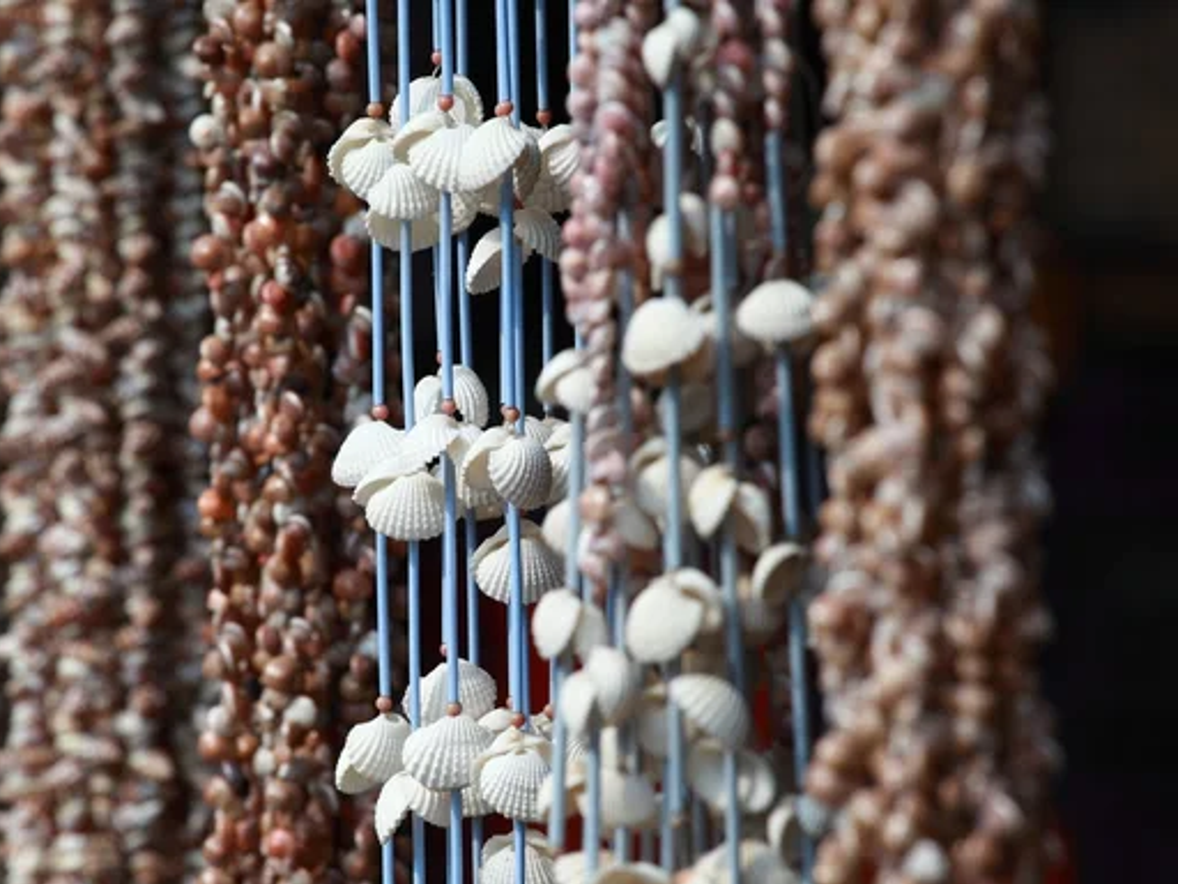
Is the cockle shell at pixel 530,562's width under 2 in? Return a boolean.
True
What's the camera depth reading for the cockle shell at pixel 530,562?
37.3 in.
